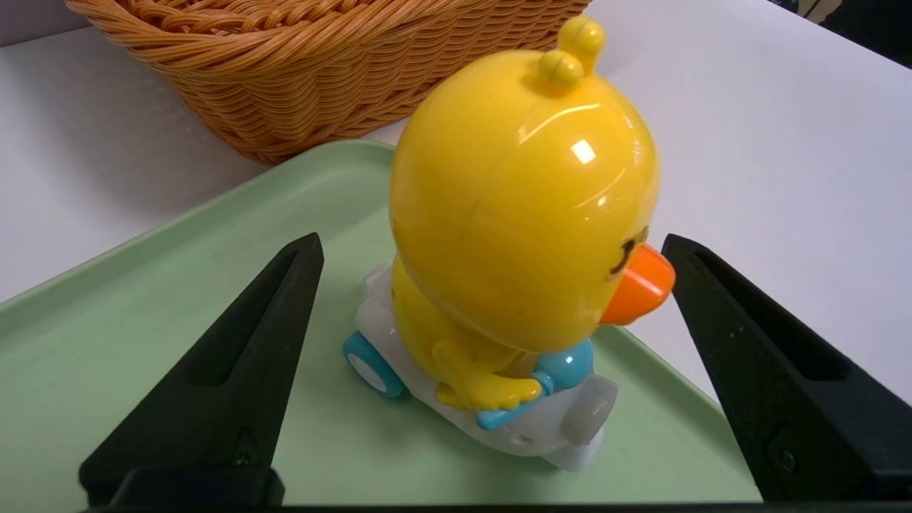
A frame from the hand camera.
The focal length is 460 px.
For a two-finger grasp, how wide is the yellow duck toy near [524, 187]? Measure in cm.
Roughly 5.4 cm.
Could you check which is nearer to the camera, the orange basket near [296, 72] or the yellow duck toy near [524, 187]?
Pretty sure it's the yellow duck toy.
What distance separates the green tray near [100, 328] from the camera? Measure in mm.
Its depth is about 161 mm.
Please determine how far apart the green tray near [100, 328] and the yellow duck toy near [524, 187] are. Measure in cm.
Best guess: 16.6 cm.
